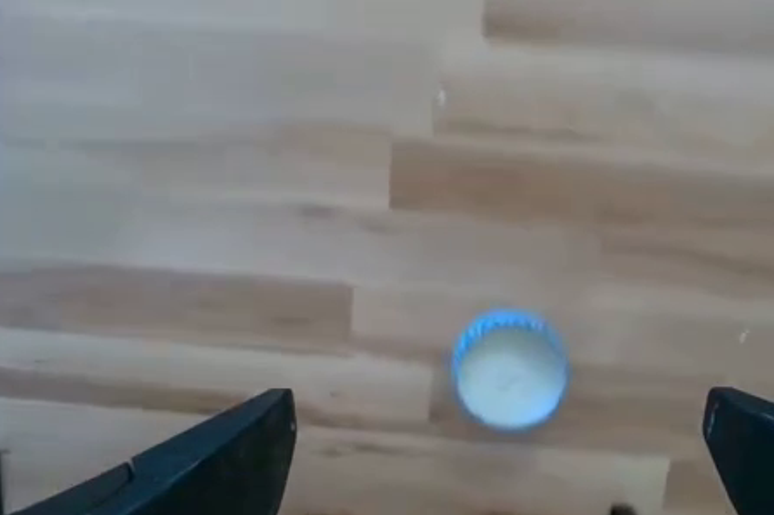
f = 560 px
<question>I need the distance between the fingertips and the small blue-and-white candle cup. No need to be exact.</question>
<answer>19 cm</answer>
